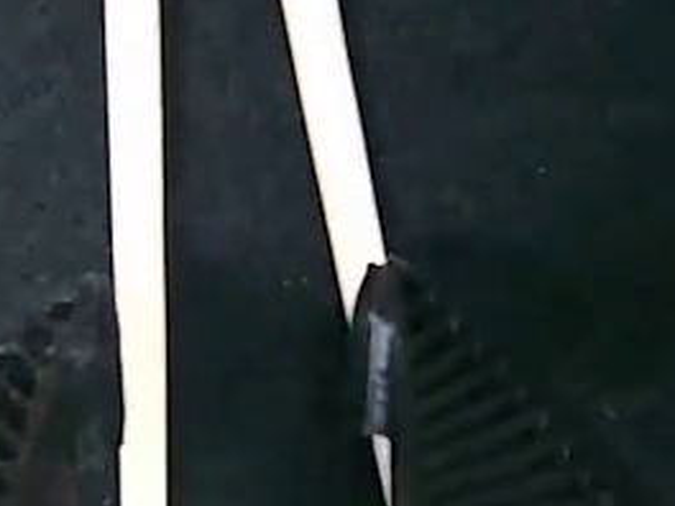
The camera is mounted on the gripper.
Query: What's the camera's distance to pixel (448, 348)?
Result: 4.6 inches
Query: What's the depth to pixel (461, 364)?
Result: 4.5 inches
Query: How far away does pixel (295, 231) sit from the point where this was shot?
Result: 5.5 inches
Query: Tell me the distance between the camera and pixel (372, 279).
Result: 5.3 inches
